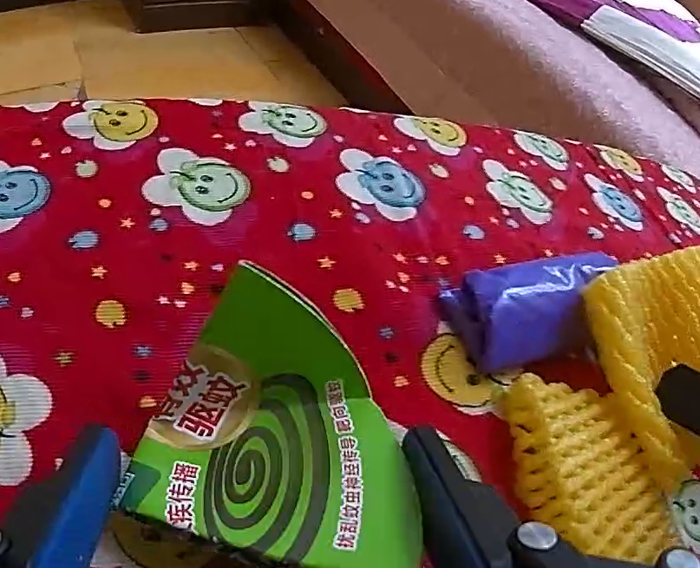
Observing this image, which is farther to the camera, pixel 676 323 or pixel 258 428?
pixel 676 323

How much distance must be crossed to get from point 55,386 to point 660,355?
0.191m

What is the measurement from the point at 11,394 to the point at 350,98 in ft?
4.195

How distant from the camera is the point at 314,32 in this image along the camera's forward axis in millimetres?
1341

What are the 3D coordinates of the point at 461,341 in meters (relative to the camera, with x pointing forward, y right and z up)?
(0.173, 0.037, -0.019)

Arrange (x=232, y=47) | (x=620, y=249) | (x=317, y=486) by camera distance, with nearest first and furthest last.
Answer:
(x=317, y=486) < (x=620, y=249) < (x=232, y=47)

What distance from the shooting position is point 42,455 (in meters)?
0.112

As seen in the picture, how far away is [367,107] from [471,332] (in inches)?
45.81

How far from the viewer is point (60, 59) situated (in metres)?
1.182

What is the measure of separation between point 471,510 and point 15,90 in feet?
4.539

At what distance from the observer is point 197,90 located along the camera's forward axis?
121.2 cm

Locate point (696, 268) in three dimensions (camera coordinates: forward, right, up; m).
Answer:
(0.174, 0.135, 0.007)

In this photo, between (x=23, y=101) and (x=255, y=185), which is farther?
(x=23, y=101)

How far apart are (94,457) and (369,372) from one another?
0.087 meters

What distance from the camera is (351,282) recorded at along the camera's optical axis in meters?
0.176

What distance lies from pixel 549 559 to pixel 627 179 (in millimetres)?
283

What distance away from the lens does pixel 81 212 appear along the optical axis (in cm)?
16.5

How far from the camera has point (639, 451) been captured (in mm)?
149

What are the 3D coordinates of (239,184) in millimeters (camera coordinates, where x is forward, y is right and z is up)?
(192, -40, 37)

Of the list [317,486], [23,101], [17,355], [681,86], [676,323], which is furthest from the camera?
[23,101]

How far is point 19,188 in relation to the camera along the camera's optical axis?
163 mm

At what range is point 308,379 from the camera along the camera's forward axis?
11.3 cm

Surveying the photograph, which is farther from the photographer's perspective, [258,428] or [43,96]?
[43,96]
